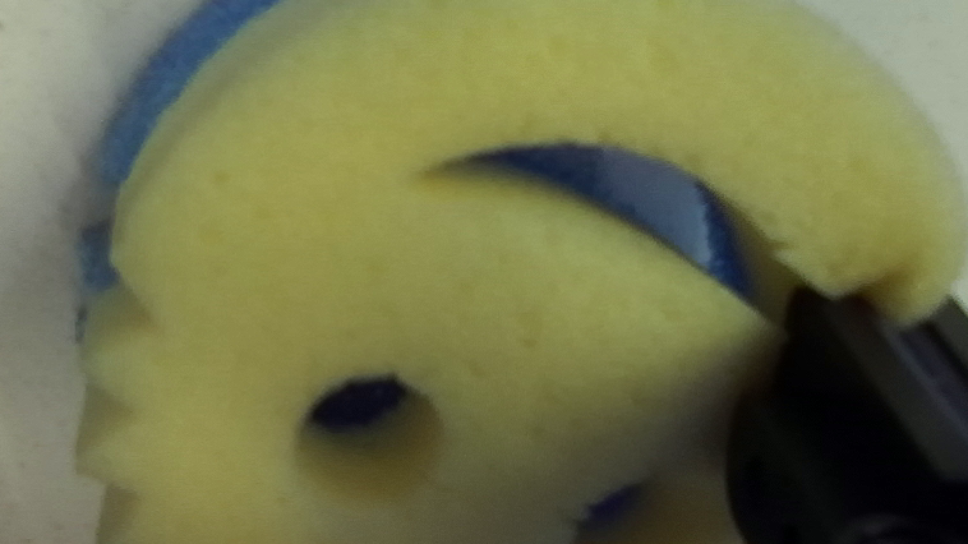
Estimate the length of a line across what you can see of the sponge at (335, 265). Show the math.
Physical size ≈ 8.0 cm
Opposite edges: (107, 142), (719, 474)
Size in pixels = √((719 - 107)² + (474 - 142)²) = 696 px
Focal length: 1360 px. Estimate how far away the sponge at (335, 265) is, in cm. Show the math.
Distance = focal length × physical size / size in pixels = 1360 × 8.0 / 696 = 15.6 cm
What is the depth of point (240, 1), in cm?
15.4
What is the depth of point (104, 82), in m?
0.16
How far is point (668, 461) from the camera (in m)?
0.15
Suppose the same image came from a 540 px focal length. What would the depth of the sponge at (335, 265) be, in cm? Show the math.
Distance = focal length × physical size / size in pixels = 540 × 8.0 / 696 = 6.2 cm
